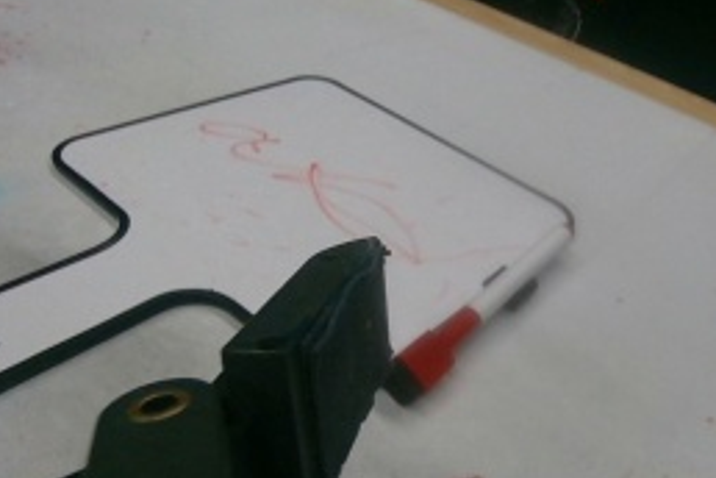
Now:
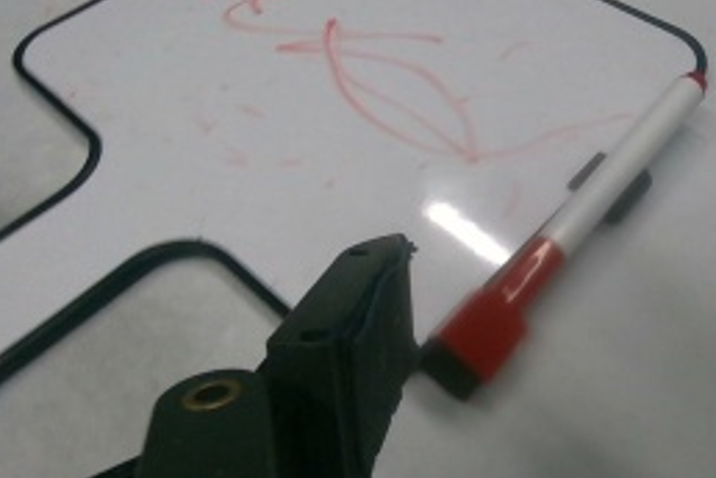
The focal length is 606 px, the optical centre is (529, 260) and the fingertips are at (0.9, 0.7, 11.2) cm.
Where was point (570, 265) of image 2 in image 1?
[483, 330]
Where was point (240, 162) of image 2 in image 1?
[243, 244]
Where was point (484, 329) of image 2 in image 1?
[427, 356]
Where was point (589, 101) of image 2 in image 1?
[497, 235]
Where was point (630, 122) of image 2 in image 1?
[524, 250]
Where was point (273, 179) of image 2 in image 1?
[269, 258]
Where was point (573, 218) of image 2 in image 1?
[486, 299]
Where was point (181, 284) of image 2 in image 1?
[191, 321]
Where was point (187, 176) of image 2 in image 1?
[201, 249]
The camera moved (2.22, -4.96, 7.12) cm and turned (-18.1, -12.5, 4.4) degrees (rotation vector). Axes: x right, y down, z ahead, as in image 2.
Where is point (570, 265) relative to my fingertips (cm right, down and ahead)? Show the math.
Match in image 1: (483, 330)
Lens distortion: small
Corrected for the turn = (483, 330) rotated by (18.1, 12.5, -4.4) degrees = (615, 134)
Shift in y = 134 − 265 = -131 px
Pixels from centre = 134 − 260 = -126 px
Depth = (focal length × move down − pixels from centre × move ahead) ÷ shift = (606 × (-4.96) − (-126) × 7.12) ÷ (-131) = (-3005.76 − (-897.12)) ÷ (-131) = -2108.64 ÷ (-131) = 16.1 cm
Right of the camera = (x − centre x) × depth ÷ focal length = (570 − 529) × 16.1 ÷ 606 = 1.1 cm
Down from the camera = (y − centre y) × depth ÷ focal length = (265 − 260) × 16.1 ÷ 606 = 0.1 cm
From the fingertips = (right, down, depth) − fingertips = (1.1, 0.1, 16.1) − (0.9, 0.7, 11.2) = (0.2, -0.6, 4.9) cm
Between the fingers? no
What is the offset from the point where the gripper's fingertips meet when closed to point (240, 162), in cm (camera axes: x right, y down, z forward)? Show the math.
Match in image 1: (243, 244)
Lens distortion: small
Corrected for the turn = (243, 244) rotated by (18.1, 12.5, -4.4) degrees = (374, 70)
Shift in x = 374 − 240 = 134 px
Pixels from centre = 374 − 529 = -155 px
Depth = (focal length × move right − pixels from centre × move ahead) ÷ shift = (606 × 2.22 − (-155) × 7.12) ÷ 134 = (1345.32 − (-1103.6)) ÷ 134 = 2448.92 ÷ 134 = 18.3 cm
Right of the camera = (x − centre x) × depth ÷ focal length = (240 − 529) × 18.3 ÷ 606 = -8.7 cm
Down from the camera = (y − centre y) × depth ÷ focal length = (162 − 260) × 18.3 ÷ 606 = -3.0 cm
From the fingertips = (right, down, depth) − fingertips = (-8.7, -3.0, 18.3) − (0.9, 0.7, 11.2) = (-9.6, -3.7, 7.1) cm
Between the fingers? no
